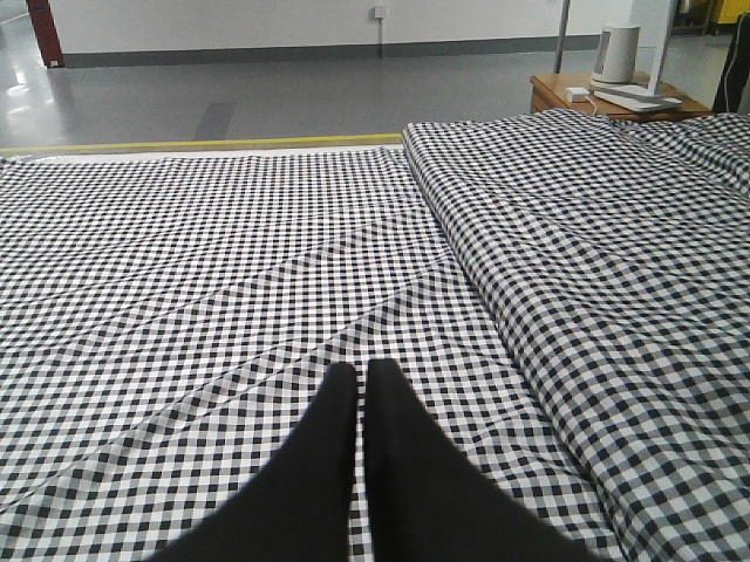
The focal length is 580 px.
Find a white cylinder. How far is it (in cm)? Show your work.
Position in the image: (618, 41)
Edges: (597, 49), (635, 55)
Size in the image = sqrt((635 - 597)**2 + (55 - 49)**2) = 38 px
Actual size ~ 11.7 cm
Distance = focal length * actual size / size in the image = 580 * 11.7 / 38 = 178.6 cm
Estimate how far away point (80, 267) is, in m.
1.008
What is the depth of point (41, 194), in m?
1.279
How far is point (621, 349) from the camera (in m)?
0.656
